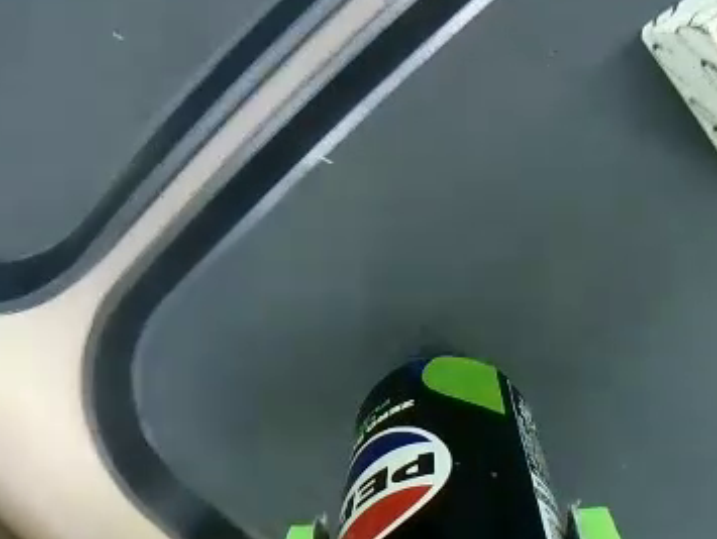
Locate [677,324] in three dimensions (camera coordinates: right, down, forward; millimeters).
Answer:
(100, 16, 214)

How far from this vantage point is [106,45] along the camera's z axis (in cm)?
20.2

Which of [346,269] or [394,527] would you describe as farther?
[346,269]

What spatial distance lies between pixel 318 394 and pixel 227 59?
105 millimetres

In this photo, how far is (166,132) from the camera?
0.681 ft

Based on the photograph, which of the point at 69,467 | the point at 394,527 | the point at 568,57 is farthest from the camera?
the point at 69,467

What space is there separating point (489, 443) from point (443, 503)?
23mm

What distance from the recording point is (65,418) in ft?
0.775

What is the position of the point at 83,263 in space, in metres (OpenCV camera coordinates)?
(-0.086, -0.004, 0.219)

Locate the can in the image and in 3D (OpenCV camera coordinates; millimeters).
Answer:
[451, 537], at (14, 42, 108)

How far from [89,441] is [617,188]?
0.191 metres

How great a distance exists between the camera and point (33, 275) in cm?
22.0

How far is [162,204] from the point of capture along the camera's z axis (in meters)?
0.213

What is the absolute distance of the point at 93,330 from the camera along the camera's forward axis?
0.740 ft

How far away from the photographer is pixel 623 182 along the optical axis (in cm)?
20.4

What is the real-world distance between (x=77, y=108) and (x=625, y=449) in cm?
20.6

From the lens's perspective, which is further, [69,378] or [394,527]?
[69,378]

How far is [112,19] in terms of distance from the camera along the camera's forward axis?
0.200m
